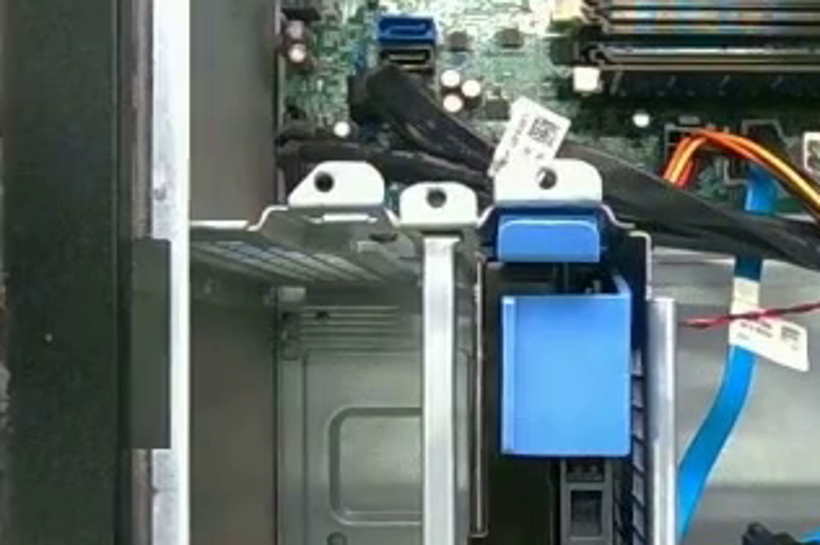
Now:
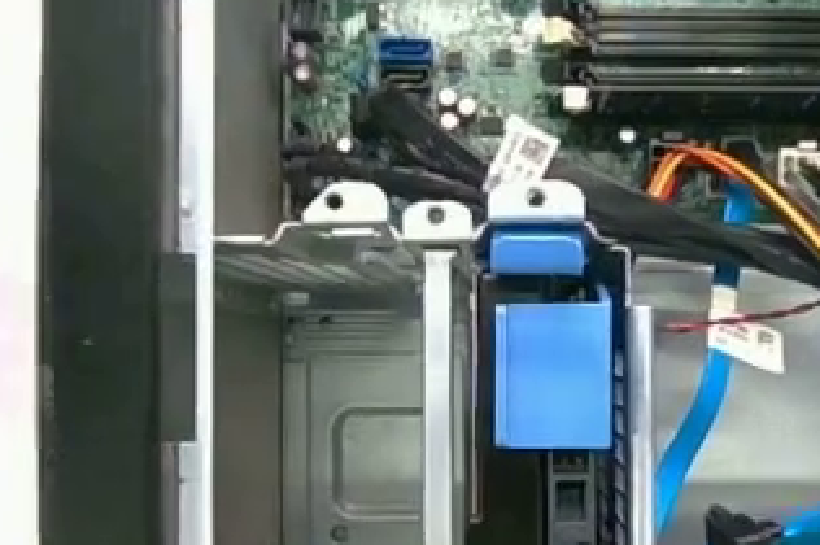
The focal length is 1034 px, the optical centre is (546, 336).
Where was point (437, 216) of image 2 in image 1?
[438, 199]
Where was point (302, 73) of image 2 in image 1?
[297, 54]
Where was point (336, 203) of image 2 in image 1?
[326, 185]
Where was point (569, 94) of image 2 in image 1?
[580, 75]
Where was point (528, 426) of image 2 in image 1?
[538, 430]
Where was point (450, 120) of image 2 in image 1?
[453, 103]
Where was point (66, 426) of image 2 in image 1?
[24, 432]
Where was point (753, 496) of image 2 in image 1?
[778, 503]
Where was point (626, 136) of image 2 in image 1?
[640, 120]
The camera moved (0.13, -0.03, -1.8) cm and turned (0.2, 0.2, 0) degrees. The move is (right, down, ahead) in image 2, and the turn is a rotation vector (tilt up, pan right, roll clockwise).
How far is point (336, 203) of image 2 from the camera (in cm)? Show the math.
In image 1: (326, 185)
Lens distortion: small
With the camera's turn undone = (326, 185) rotated by (-0.2, -0.2, 0) degrees = (322, 189)
Shift in x = 322 − 336 = -14 px
Pixels from centre = 322 − 546 = -224 px
Depth = (focal length × move right − pixels from centre × move ahead) / shift = (1034 × 0.13 − (-224) × (-1.8)) / (-14) = (134.42 − 403.2) / (-14) = -268.78 / (-14) = 19.2 cm
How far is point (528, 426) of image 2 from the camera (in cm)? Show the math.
In image 1: (538, 430)
Lens distortion: small
With the camera's turn undone = (538, 430) rotated by (-0.2, -0.2, 0) degrees = (534, 434)
Shift in y = 434 − 426 = 8 px, too small to triangulate
Depth by eye ≈ 18.6 cm
